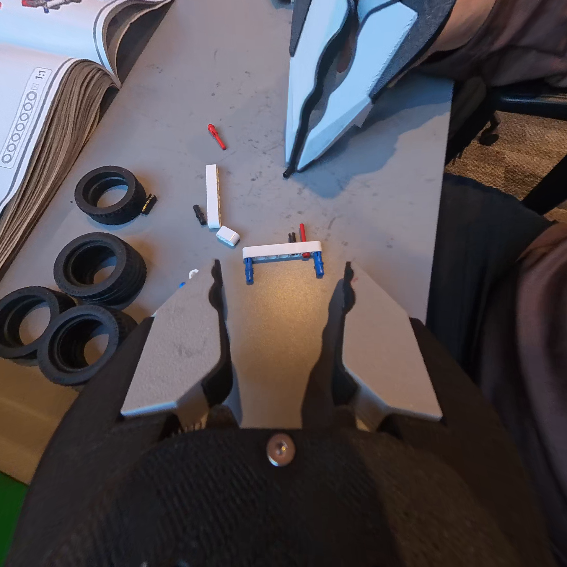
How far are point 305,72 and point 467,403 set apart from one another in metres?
0.200

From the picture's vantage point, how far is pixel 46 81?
0.169m

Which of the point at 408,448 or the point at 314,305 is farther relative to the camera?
the point at 314,305

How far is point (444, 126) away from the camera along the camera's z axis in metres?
0.210

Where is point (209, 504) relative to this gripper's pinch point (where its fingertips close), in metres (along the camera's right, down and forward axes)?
(-0.013, 0.055, -0.110)

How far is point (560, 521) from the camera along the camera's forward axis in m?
0.175

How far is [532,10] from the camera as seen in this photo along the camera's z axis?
0.559 feet

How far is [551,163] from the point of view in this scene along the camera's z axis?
3.468 feet

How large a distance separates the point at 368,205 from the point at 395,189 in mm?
27

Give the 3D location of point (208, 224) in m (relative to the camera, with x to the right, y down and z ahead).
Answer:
(-0.056, -0.043, 0.176)

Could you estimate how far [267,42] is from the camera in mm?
242

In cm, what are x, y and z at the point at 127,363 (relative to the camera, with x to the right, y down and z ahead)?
(-4.7, 2.4, 7.2)

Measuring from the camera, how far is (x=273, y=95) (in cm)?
21.9

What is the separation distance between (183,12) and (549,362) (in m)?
0.474

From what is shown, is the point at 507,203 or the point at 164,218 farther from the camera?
the point at 507,203

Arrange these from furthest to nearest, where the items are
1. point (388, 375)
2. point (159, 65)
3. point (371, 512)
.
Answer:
point (159, 65), point (388, 375), point (371, 512)

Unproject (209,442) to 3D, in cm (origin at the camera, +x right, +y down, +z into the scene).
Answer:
(-1.6, 3.4, 5.1)

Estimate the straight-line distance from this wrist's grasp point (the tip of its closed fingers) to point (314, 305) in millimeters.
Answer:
37

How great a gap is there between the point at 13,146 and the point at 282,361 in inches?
9.23

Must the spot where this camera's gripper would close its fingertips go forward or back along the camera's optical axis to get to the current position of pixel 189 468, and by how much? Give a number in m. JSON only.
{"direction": "back", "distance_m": 0.105}

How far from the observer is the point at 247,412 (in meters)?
0.138

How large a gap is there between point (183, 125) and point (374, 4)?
0.519 ft

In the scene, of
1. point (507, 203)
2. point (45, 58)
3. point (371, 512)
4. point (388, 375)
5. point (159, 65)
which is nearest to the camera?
point (371, 512)

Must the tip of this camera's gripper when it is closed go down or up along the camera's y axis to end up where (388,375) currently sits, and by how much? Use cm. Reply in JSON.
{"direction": "down", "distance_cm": 4.2}

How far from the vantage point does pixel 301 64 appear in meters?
0.158

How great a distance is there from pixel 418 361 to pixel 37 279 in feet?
0.742

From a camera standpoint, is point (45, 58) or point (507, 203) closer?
point (45, 58)
